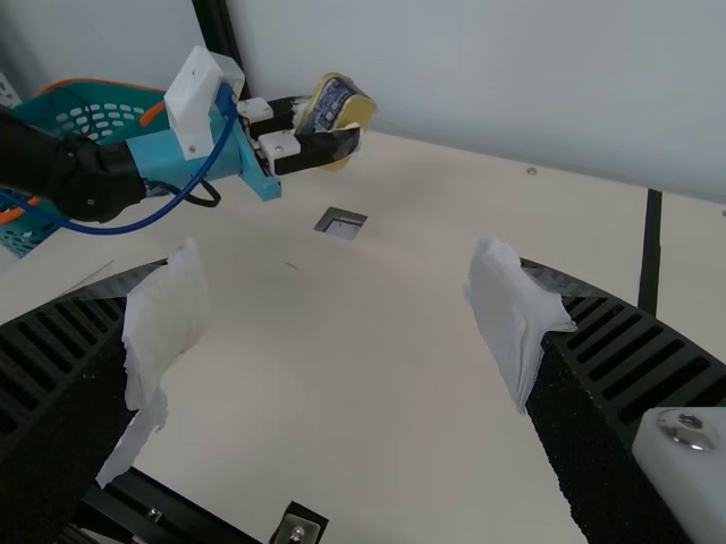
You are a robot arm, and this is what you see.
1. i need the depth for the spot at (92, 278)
23.7 in
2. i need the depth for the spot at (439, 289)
21.4 in
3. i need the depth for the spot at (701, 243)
22.0 in
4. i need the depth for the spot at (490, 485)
15.8 in
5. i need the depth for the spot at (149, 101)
33.9 in
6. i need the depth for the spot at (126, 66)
39.0 in
